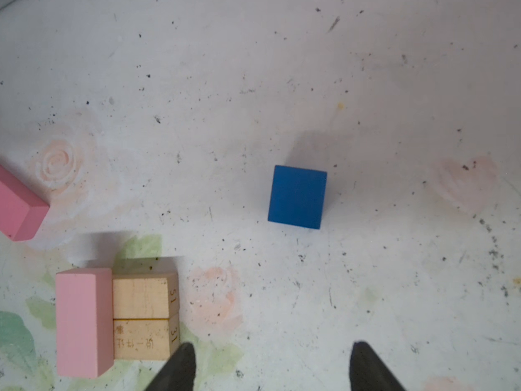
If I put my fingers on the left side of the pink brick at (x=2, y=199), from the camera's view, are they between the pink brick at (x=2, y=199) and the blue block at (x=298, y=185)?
No.
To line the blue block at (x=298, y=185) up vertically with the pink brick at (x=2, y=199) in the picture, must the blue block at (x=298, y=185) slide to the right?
No.
